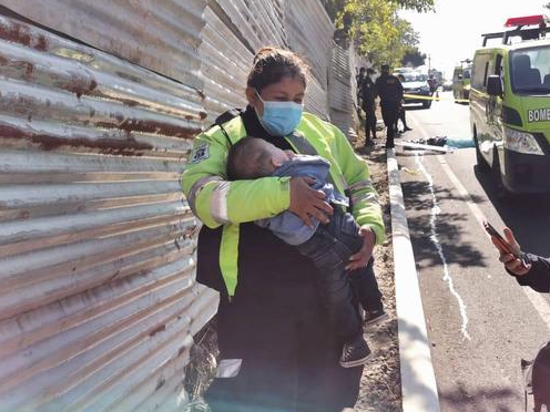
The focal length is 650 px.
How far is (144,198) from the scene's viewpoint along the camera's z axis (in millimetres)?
2558

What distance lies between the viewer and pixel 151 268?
2578 mm

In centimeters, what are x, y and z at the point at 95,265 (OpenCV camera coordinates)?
(-58, 19, 212)

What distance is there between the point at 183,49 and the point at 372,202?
4.42 ft

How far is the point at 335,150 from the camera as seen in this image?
233 cm

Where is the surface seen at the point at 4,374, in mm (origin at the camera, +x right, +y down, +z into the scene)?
(-671, 421, 1652)

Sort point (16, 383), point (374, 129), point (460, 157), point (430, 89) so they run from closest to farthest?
point (16, 383) → point (460, 157) → point (374, 129) → point (430, 89)

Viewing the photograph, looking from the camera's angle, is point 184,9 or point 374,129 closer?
point 184,9

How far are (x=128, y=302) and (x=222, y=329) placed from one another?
41 centimetres

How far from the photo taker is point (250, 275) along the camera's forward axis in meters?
2.03

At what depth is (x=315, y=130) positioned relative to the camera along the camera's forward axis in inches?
89.4

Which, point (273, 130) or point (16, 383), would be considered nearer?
point (16, 383)

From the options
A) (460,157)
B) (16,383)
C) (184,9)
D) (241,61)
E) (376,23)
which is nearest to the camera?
(16,383)

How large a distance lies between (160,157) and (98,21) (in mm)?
691

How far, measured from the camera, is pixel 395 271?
5.36 meters

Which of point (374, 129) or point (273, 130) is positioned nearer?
point (273, 130)

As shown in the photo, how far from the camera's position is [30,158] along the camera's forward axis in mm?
1790

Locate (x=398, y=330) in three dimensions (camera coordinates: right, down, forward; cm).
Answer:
(80, 81, 416)

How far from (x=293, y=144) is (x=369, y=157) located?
454 inches

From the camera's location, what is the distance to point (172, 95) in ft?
9.68

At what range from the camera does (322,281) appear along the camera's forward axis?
80.3 inches

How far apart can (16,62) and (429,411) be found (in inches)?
96.4

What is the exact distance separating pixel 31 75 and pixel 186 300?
55.5 inches
